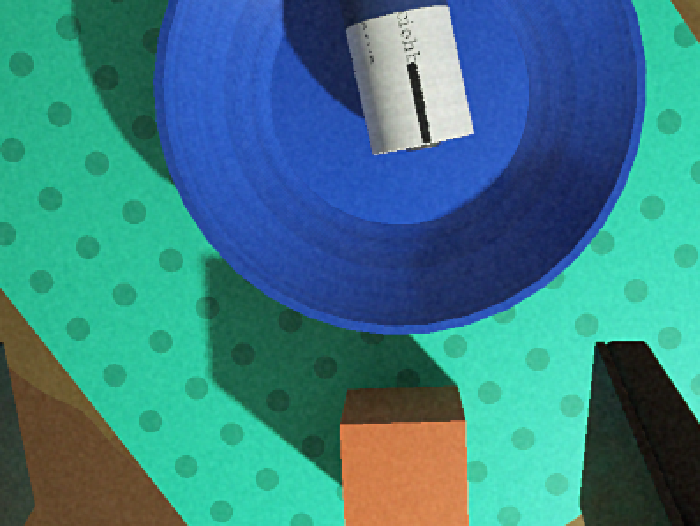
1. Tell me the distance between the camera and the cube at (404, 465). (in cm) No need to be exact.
29 centimetres
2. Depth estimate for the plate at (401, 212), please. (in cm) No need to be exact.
31 centimetres
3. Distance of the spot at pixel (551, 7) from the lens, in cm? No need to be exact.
29 centimetres
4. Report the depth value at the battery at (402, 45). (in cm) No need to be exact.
27 centimetres
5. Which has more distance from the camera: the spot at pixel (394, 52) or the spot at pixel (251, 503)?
the spot at pixel (251, 503)
